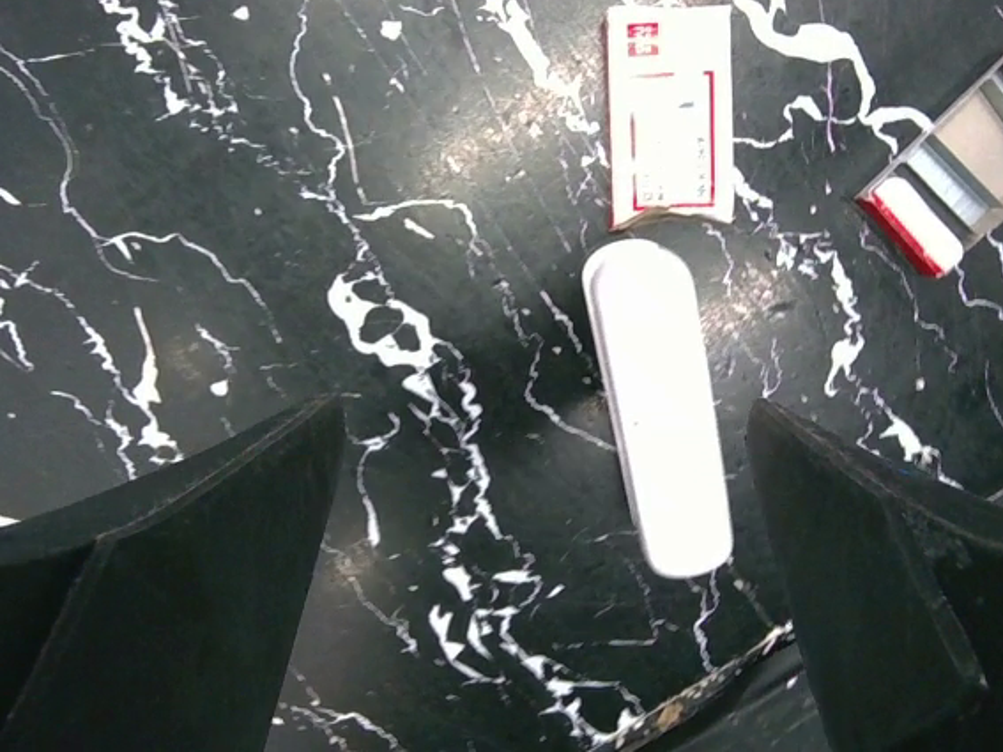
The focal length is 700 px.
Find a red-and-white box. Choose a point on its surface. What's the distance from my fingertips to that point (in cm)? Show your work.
Where the fingertips would meet: pixel (544, 417), depth ≈ 14.9 cm
Red-and-white box: pixel (669, 53), depth ≈ 21.5 cm
Ahead = object depth - fingertip depth = 21.5 - 14.9 = 6.6 cm
Right of the fingertips ≈ 3.8 cm
Down from the fingertips ≈ -10.5 cm
Total distance = sqrt(ahead^2 + right^2 + down^2) = sqrt(6.6^2 + 3.8^2 + (-10.5)^2) = 13.0 cm
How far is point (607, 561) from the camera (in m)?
0.256
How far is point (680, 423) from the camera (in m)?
0.201
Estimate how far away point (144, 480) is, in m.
0.096
